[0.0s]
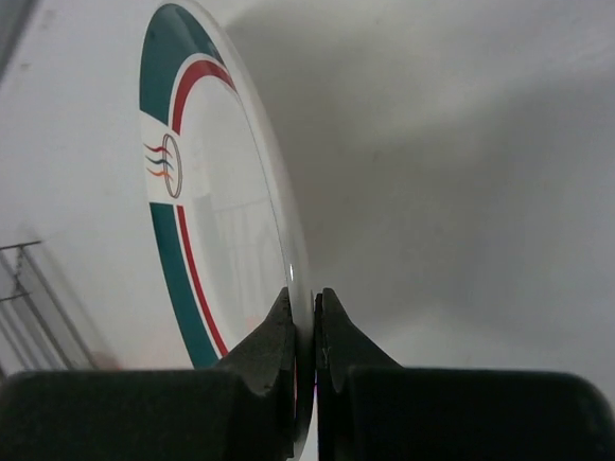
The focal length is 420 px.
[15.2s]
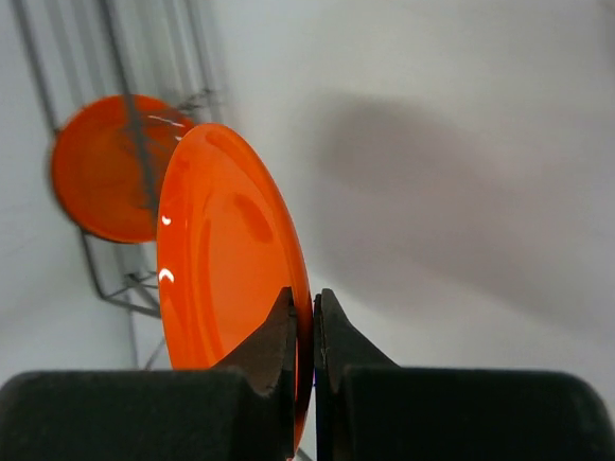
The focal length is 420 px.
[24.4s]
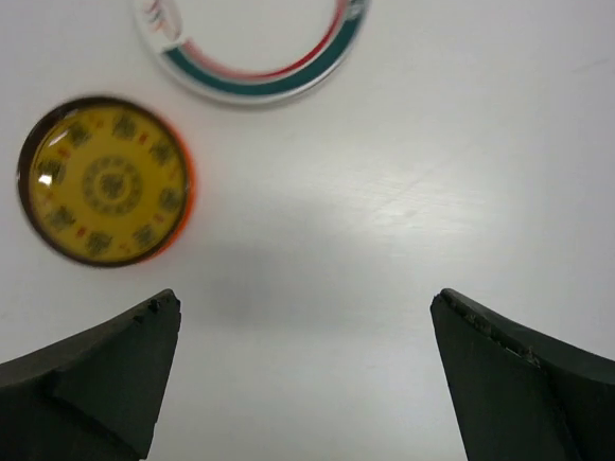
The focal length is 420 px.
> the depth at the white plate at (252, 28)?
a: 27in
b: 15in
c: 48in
b
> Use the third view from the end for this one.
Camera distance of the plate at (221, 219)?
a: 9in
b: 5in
a
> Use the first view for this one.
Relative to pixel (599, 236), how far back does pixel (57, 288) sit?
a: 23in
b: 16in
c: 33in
b
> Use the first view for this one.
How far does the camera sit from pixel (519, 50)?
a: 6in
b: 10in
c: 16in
a
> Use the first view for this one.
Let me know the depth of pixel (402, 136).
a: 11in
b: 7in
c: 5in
b
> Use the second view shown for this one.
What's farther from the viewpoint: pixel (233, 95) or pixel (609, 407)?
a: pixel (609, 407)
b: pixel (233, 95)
b
